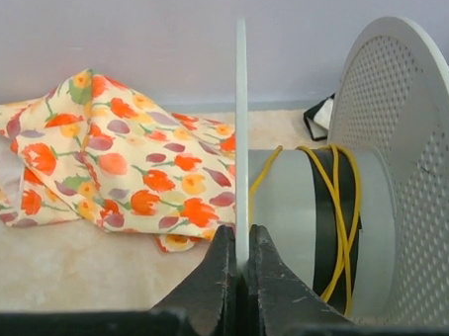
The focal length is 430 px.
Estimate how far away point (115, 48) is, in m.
0.580
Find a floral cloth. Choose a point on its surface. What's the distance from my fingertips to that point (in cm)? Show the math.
Where the fingertips would meet: at (245, 238), depth ≈ 14.9 cm
Floral cloth: at (117, 163), depth ≈ 48.0 cm
Forward = object depth - fingertip depth = 48.0 - 14.9 = 33.1 cm
Right of the fingertips ≈ -14.4 cm
Down from the fingertips ≈ -4.1 cm
Total distance = √(forward² + right² + down²) = √(33.1² + (-14.4)² + (-4.1)²) = 36.3 cm
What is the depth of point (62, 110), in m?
0.538
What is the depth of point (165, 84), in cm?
65.6
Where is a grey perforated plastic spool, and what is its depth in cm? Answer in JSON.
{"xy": [397, 116], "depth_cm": 17.0}
